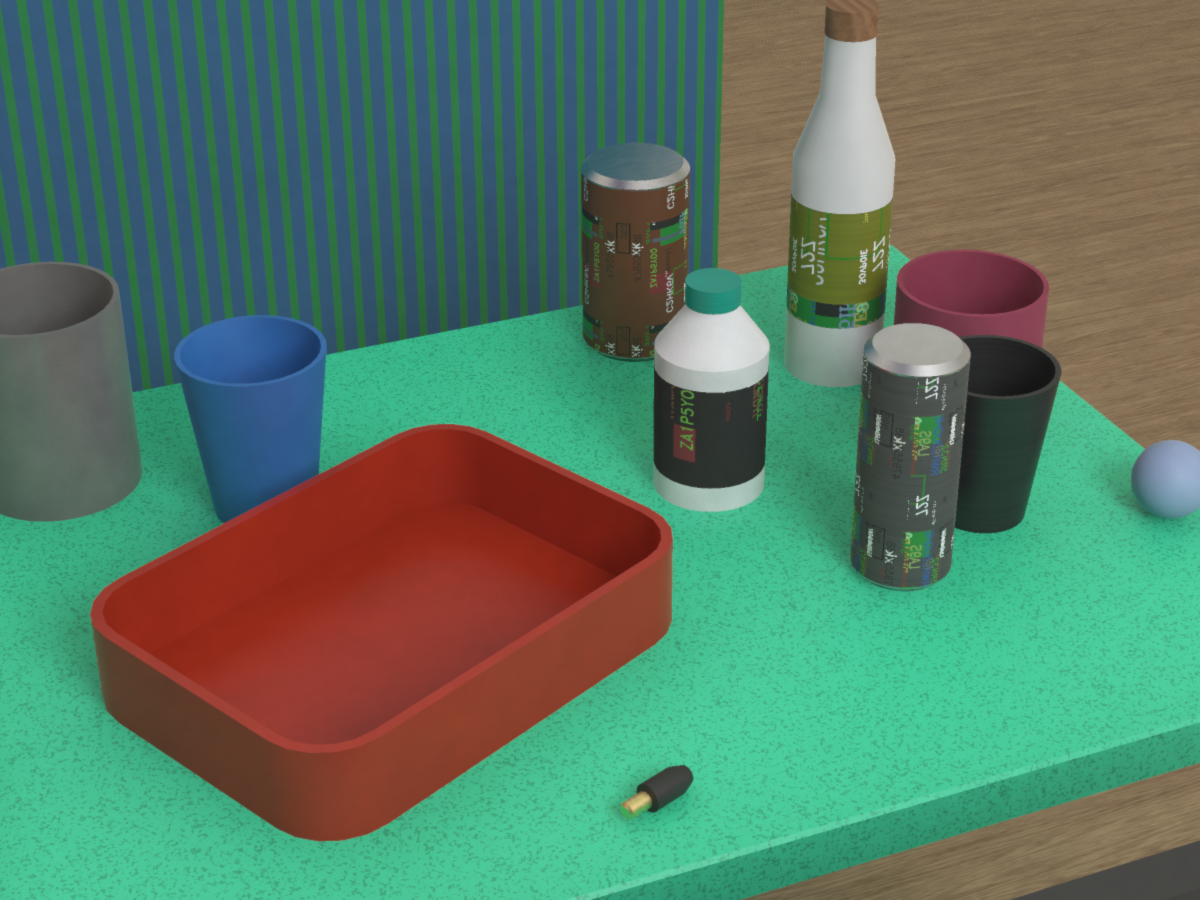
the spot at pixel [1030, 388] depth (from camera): 47 inches
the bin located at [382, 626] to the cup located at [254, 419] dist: 5 inches
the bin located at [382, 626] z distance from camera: 44 inches
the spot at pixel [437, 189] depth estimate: 66 inches
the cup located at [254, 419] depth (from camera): 45 inches
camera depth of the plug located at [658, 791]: 39 inches
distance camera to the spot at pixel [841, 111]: 49 inches
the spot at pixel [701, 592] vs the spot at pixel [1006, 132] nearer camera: the spot at pixel [701, 592]
